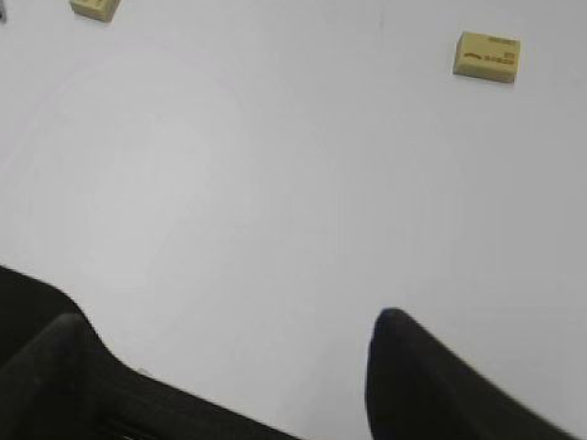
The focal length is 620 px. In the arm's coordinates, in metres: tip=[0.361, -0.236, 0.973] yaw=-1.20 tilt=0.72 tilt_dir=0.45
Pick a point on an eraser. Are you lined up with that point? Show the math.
Eraser: pixel (490, 58)
Spot straight below the gripper: (251, 393)
Offset right in the image: about 0.134 m
Offset up in the image: about 0.175 m
Image right, in the arm's axes = (cos(yaw), sin(yaw)) = (cos(-1.20), sin(-1.20)) = (0.362, -0.932)
Image up, in the arm's axes = (-sin(yaw), cos(yaw)) = (0.932, 0.362)
Move = offset right * image right + offset up * image up = 0.134 * (0.362, -0.932) + 0.175 * (0.932, 0.362) = (0.212, -0.062) m
New position = tip + move = (0.361, -0.236) + (0.212, -0.062) = (0.573, -0.298) m
Distance to move = sqrt(0.212^2 + (-0.062)^2) = 0.221 m
Lined up (within 0.02 m)? 0.221 >= 0.02, so no
